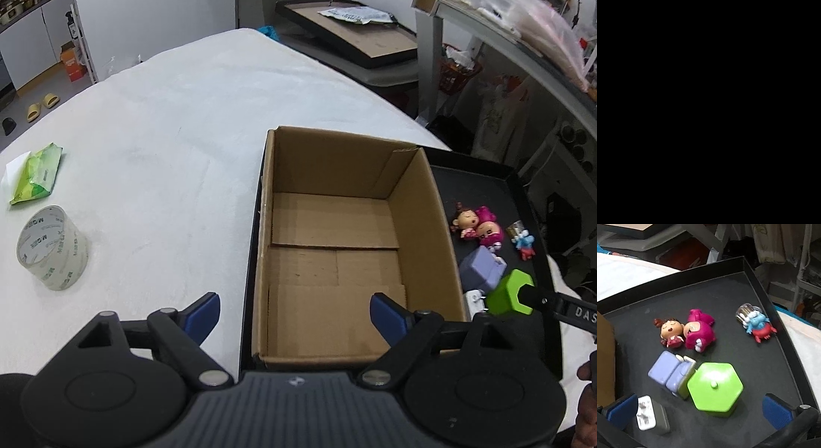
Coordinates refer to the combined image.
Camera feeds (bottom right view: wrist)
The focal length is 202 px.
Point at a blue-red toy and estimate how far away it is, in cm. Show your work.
Pixel: (757, 325)
Edge pixels: (741, 305), (767, 339)
Apparent size = sqrt((767 - 741)^2 + (339 - 305)^2) = 43 px
Real size ≈ 5.9 cm
Distance from the camera = focal length * real size / apparent size = 202 * 5.9 / 43 = 27.7 cm
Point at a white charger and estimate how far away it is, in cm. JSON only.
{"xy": [650, 414], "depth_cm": 19.6}
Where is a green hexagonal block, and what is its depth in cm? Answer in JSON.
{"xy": [715, 387], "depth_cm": 19.5}
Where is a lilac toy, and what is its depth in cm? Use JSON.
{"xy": [671, 374], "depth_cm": 22.2}
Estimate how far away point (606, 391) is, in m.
0.226
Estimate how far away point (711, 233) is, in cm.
59.1
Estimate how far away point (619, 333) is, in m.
0.327
